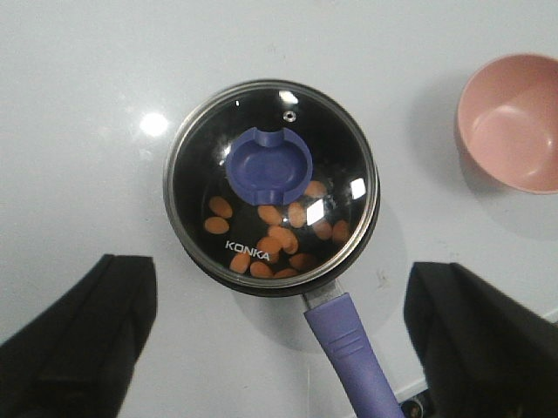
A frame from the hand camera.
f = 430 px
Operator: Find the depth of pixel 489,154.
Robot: Pixel 489,154 sits about 43.9 cm away.
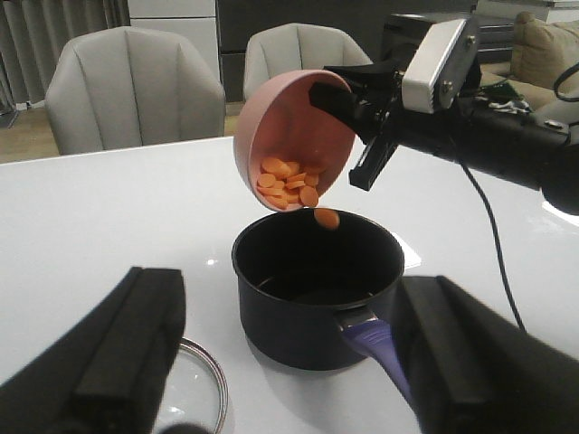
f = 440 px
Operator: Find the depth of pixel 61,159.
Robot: Pixel 61,159 sits about 85.1 cm away.
